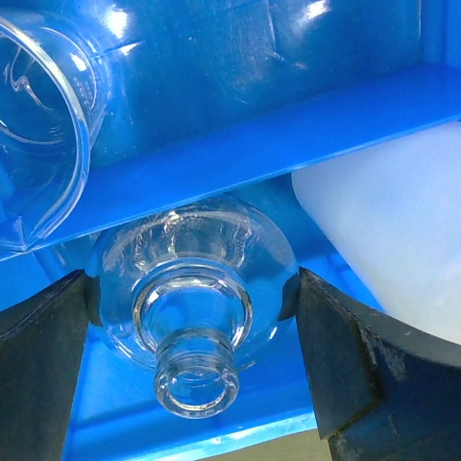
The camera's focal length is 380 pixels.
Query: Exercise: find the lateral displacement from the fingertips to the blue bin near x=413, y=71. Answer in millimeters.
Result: 85 mm to the right
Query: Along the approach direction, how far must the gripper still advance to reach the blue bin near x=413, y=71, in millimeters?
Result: 59 mm
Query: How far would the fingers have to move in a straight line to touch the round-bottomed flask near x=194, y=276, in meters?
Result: 0.038 m
